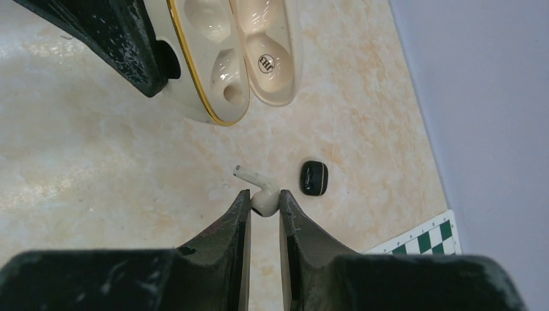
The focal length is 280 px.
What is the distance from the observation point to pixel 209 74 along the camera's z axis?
0.292 ft

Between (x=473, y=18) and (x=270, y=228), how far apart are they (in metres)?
0.49

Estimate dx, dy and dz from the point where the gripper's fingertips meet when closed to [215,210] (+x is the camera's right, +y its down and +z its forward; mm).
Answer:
(-74, 50, 221)

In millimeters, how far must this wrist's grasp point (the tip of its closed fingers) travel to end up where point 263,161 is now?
258

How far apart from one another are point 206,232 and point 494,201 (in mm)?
644

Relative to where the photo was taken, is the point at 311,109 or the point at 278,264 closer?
the point at 278,264

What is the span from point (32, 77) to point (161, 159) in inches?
6.02

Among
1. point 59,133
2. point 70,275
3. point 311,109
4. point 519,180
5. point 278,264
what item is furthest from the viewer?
point 519,180

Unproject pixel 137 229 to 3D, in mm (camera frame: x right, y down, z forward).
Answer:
(-161, 84, 326)

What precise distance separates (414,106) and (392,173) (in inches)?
6.07

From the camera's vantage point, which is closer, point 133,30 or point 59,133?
point 133,30

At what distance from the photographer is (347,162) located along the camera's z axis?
1.567ft

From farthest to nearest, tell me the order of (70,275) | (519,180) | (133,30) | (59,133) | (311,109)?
(519,180) → (311,109) → (59,133) → (133,30) → (70,275)

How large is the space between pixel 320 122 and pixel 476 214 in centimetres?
40.8

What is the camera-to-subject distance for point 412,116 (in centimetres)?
56.3

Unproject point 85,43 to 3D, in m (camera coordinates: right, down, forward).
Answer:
(-0.063, -0.038, 0.092)

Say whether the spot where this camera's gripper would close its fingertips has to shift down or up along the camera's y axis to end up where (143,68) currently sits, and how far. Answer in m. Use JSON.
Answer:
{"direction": "up", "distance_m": 0.049}

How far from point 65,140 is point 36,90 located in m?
0.06

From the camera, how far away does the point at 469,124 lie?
532 millimetres

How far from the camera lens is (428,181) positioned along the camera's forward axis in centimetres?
57.6

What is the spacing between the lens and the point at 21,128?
28.3cm

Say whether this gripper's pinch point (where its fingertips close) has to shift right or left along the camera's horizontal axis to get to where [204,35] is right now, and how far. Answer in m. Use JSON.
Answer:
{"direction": "left", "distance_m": 0.017}

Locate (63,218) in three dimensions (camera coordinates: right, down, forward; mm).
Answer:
(-225, 65, 294)

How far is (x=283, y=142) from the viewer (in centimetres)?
42.3

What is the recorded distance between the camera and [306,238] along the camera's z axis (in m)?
0.08

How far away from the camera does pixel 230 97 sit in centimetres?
10.0

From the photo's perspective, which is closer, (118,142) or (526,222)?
(118,142)
